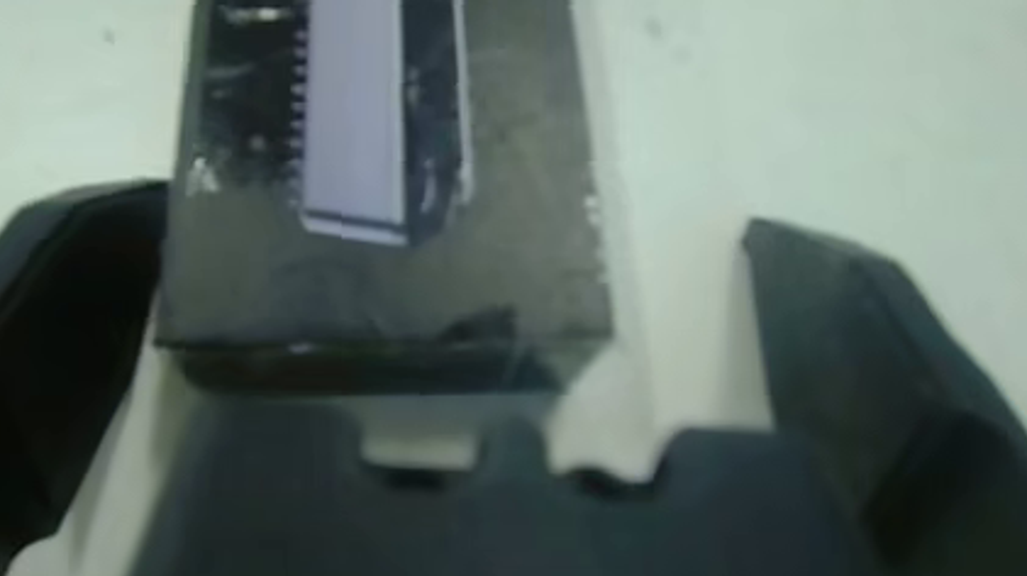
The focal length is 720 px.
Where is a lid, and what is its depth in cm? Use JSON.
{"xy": [376, 59], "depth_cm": 10.2}
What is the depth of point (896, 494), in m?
0.08
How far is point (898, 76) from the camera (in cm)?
13.1
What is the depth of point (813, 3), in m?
0.14
